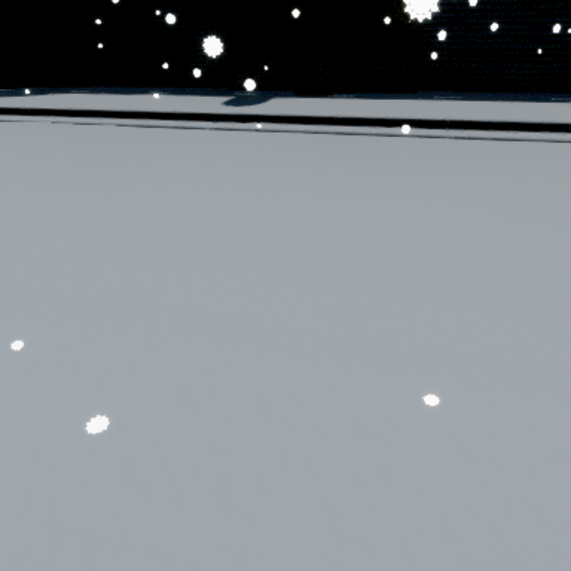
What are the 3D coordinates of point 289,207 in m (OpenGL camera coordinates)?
(0.06, 1.05, -6.26)

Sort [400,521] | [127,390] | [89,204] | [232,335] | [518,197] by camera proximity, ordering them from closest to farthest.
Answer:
[400,521] < [127,390] < [232,335] < [518,197] < [89,204]

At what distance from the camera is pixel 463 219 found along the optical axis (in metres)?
5.60

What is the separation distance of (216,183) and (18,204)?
2.75 metres

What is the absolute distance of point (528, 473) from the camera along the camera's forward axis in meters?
2.71

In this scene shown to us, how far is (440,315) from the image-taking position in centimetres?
402

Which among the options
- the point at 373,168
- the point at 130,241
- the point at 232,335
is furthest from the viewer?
the point at 373,168

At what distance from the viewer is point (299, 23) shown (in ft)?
35.6

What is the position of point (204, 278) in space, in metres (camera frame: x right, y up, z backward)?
(-0.79, 0.09, -4.84)

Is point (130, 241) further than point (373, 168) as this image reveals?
No

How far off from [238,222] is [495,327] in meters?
3.35

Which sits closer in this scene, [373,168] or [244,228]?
[244,228]

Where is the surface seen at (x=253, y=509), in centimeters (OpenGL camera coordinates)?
(-16, -121, -271)

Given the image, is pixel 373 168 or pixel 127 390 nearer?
pixel 127 390

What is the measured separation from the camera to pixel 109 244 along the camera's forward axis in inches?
223

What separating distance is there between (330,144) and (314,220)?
11.2ft

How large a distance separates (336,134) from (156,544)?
818cm

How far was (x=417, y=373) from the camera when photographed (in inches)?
136

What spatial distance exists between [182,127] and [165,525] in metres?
9.17

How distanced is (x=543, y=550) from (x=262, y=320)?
254 centimetres

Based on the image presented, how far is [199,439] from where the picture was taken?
3150 mm

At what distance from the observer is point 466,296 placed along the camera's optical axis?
422cm

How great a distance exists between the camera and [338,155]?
26.7ft
